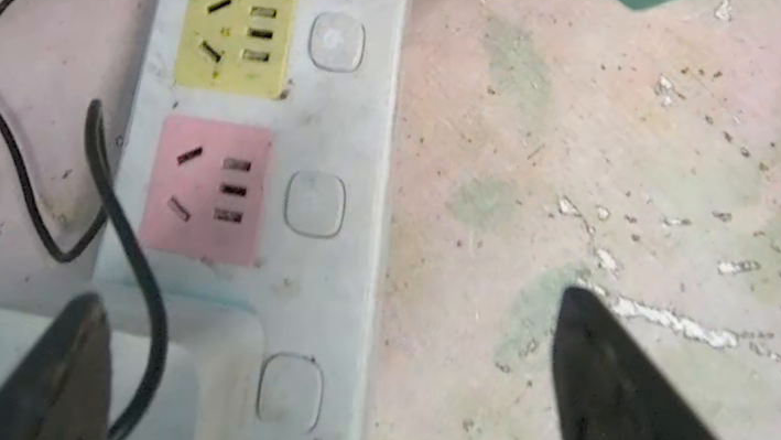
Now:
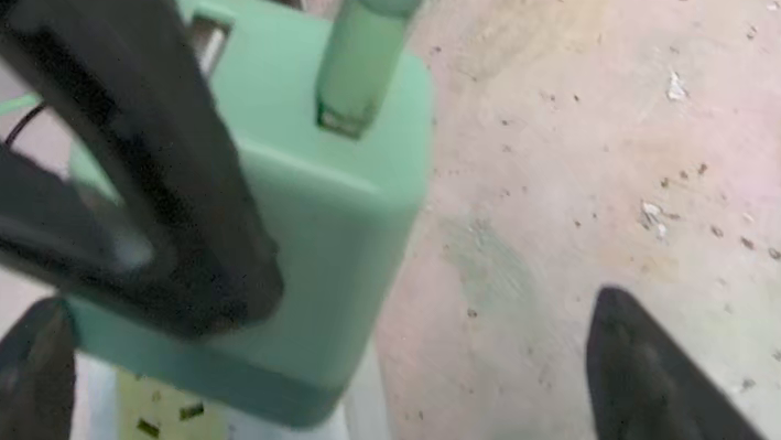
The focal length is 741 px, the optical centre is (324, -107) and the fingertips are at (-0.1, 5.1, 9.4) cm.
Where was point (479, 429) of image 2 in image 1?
[466, 168]
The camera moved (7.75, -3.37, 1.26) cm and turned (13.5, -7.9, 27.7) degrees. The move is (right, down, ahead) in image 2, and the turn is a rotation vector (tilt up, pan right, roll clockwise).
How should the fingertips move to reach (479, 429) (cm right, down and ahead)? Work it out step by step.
Match in image 1: (466, 168)
Lens distortion: small
With the camera's turn undone = (466, 168) rotated by (-13.5, 7.9, -27.7) degrees = (774, 257)
Parallax in x = 774 − 479 = 295 px
Pixels from centre = 774 − 324 = 450 px
Depth = (focal length × move right − pixels from centre × move ahead) / parallax = (741 × 7.75 − 450 × 1.26) / 295 = (5742.75 − 567) / 295 = 5175.75 / 295 = 17.5 cm
Right of the camera ≈ 3.7 cm
Down from the camera ≈ 11.8 cm
From the fingertips = (right, down, depth) − fingertips = (3.7, 11.8, 17.5) − (-0.1, 5.1, 9.4) = (3.8, 6.7, 8.1) cm
Between the fingers? no
